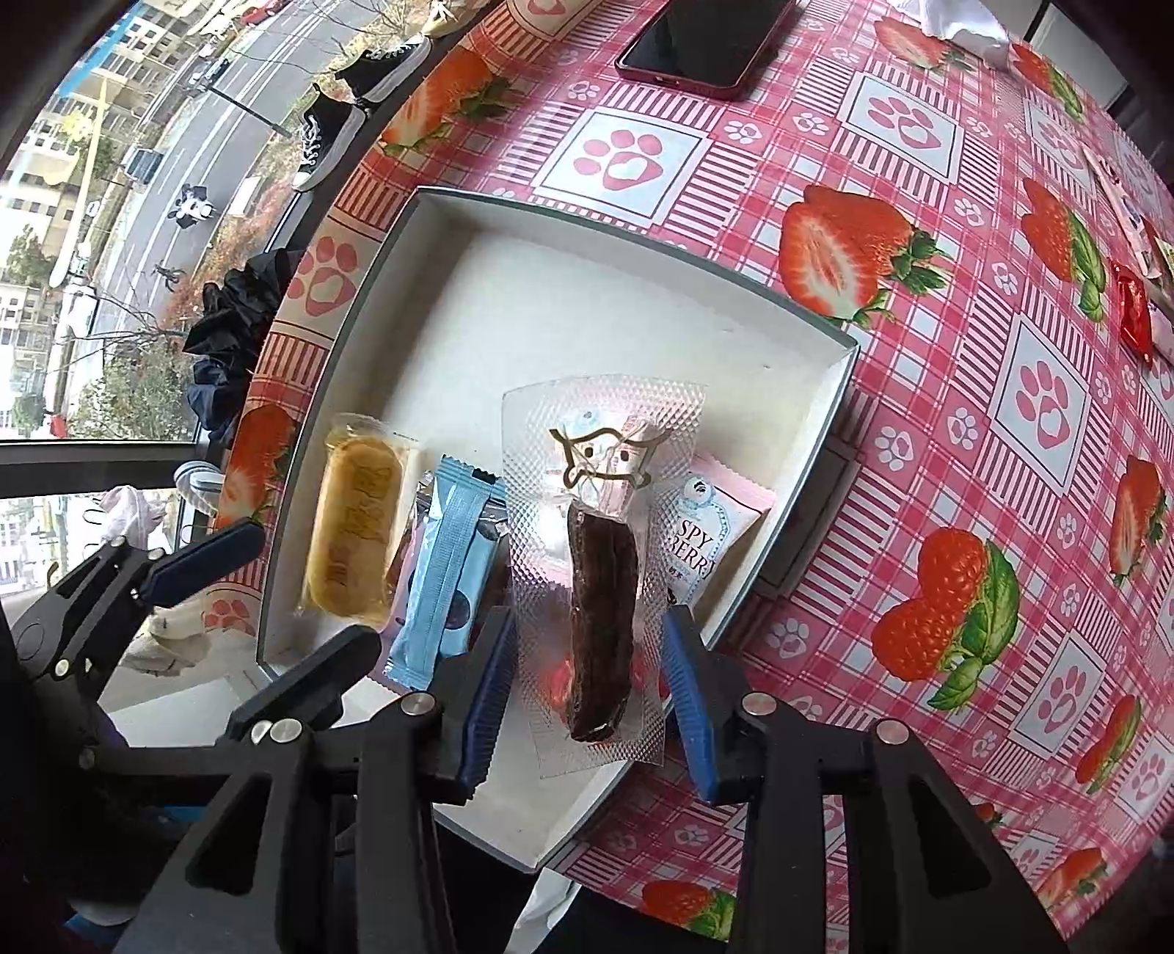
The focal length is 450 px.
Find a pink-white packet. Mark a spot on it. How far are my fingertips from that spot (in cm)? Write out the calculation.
Where the fingertips would meet: at (595, 626), depth ≈ 12.9 cm
Pink-white packet: at (719, 505), depth ≈ 16.3 cm
Forward = object depth − fingertip depth = 16.3 − 12.9 = 3.4 cm
Right of the fingertips ≈ 4.6 cm
Down from the fingertips ≈ -3.5 cm
Distance = √(forward² + right² + down²) = √(3.4² + 4.6² + (-3.5)²) = 6.7 cm
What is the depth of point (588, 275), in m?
0.18
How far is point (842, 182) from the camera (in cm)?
15.5
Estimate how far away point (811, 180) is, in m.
0.16
